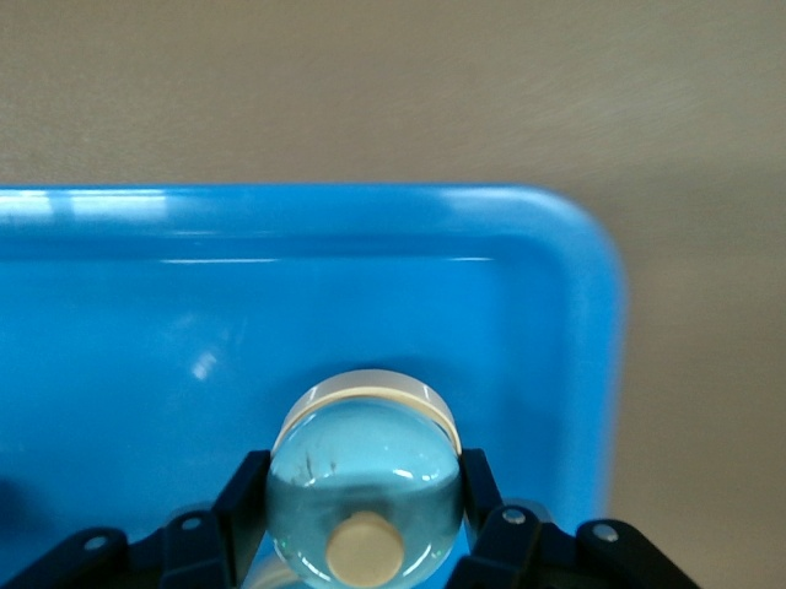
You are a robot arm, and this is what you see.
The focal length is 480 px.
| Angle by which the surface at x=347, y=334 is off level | 1 deg |
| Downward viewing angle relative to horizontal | 78 deg |
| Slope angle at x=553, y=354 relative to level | 73 deg |
